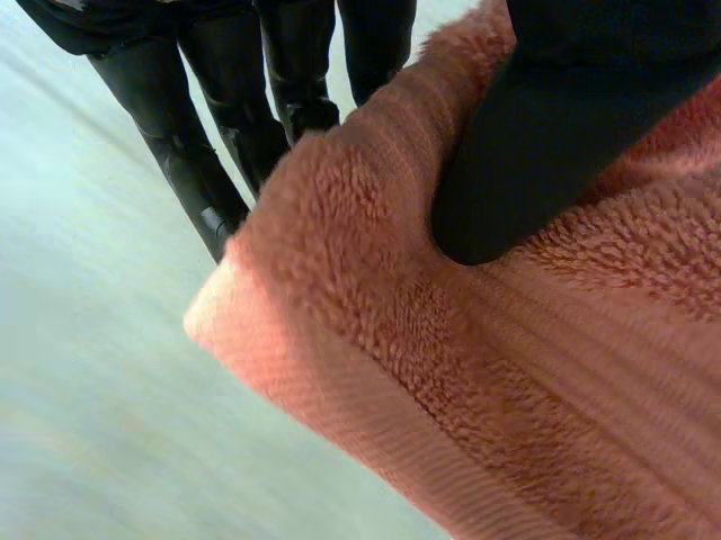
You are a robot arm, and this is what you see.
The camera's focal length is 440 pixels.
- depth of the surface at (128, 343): 20.2 in
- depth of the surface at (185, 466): 19.3 in
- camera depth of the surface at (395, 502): 20.3 in
